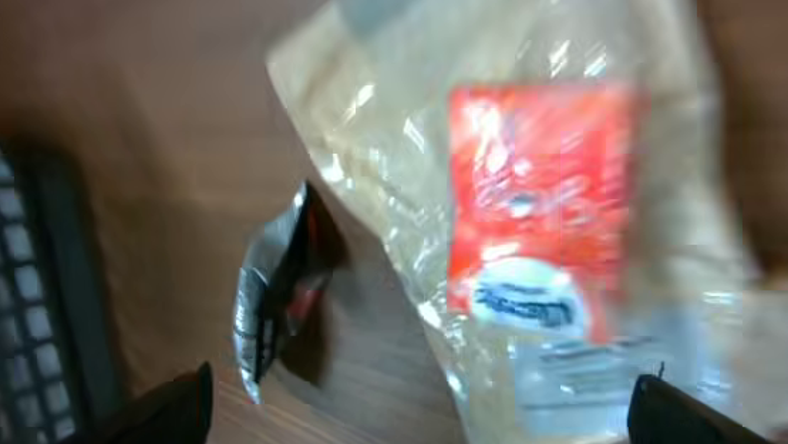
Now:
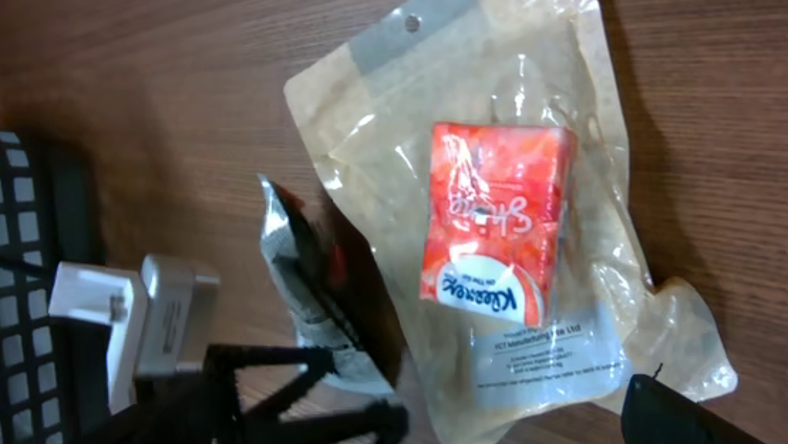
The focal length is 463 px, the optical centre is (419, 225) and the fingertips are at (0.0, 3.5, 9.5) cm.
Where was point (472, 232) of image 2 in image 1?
[511, 228]
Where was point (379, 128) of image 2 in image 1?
[381, 101]
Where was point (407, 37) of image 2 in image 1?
out of view
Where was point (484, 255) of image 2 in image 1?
[528, 256]
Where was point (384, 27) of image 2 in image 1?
out of view
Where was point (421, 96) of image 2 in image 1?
[431, 57]
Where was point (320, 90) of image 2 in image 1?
[308, 62]
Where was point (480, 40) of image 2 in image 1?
out of view
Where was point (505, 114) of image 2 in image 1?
[541, 71]
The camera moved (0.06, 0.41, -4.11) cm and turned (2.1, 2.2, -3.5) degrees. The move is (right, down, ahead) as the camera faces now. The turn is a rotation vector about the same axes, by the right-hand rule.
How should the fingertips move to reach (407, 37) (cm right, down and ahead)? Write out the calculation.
Same point in image 1: out of view, so can't triangulate
Depth by eye ≈ 22.7 cm
Right of the camera = (x − centre x) × depth ÷ focal length = (407 − 419) × 22.7 ÷ 463 = -0.6 cm
Down from the camera = (y − centre y) × depth ÷ focal length = (37 − 225) × 22.7 ÷ 463 = -9.2 cm
From the fingertips = (right, down, depth) − fingertips = (-0.6, -9.2, 22.7) − (0.0, 3.5, 9.5) = (-0.6, -12.7, 13.2) cm
Between the fingers? no
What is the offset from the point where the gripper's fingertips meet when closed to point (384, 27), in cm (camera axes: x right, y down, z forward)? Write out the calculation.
Same point in image 1: out of view, so can't triangulate
Depth by eye ≈ 23.2 cm
Right of the camera = (x − centre x) × depth ÷ focal length = (384 − 419) × 23.2 ÷ 463 = -1.8 cm
Down from the camera = (y − centre y) × depth ÷ focal length = (27 − 225) × 23.2 ÷ 463 = -9.9 cm
From the fingertips = (right, down, depth) − fingertips = (-1.8, -9.9, 23.2) − (0.0, 3.5, 9.5) = (-1.8, -13.4, 13.7) cm
Between the fingers? no
